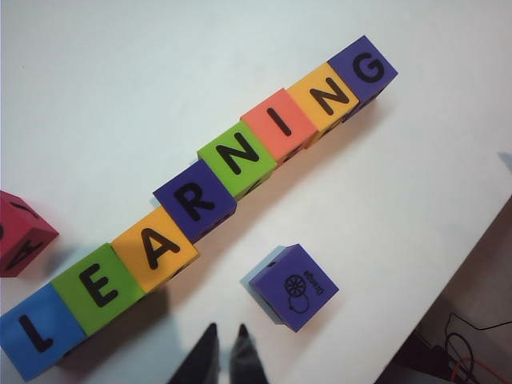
Let's figure out how wide the purple block at (294, 286) is. Give it in centimetres. Answer in a sentence. -> The purple block at (294, 286) is approximately 5.4cm in width.
width of the yellow block at (154, 248), in centimetres? Answer in a sentence. -> The yellow block at (154, 248) is roughly 4.9cm across.
